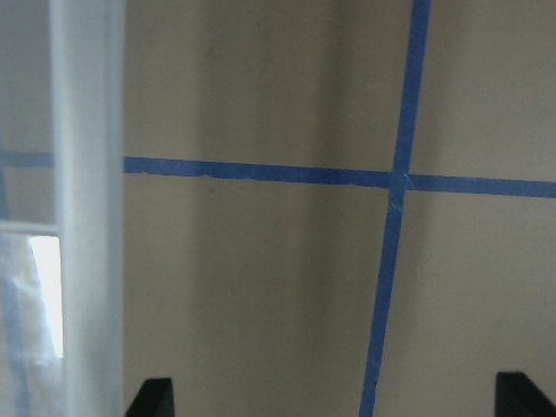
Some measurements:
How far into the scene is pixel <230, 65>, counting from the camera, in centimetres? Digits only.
29.2
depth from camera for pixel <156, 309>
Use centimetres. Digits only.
34.6
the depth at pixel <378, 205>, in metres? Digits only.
0.320
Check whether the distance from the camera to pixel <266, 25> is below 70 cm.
yes
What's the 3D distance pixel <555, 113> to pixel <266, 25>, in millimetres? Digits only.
174
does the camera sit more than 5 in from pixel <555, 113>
yes
